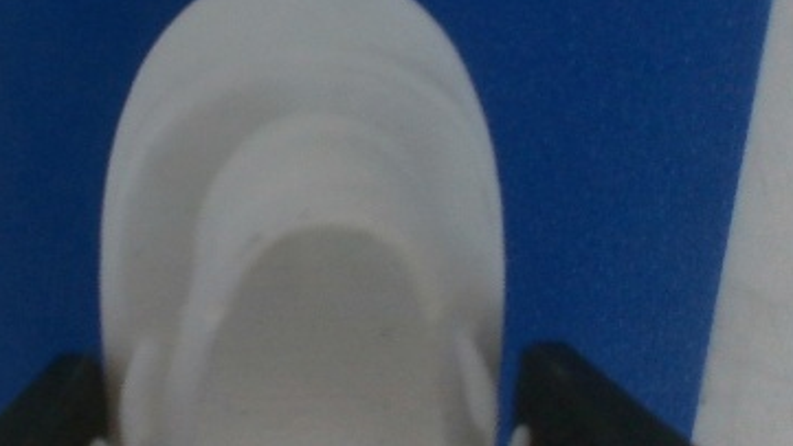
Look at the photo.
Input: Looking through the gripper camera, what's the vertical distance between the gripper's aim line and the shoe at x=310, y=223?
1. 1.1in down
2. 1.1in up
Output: 2.
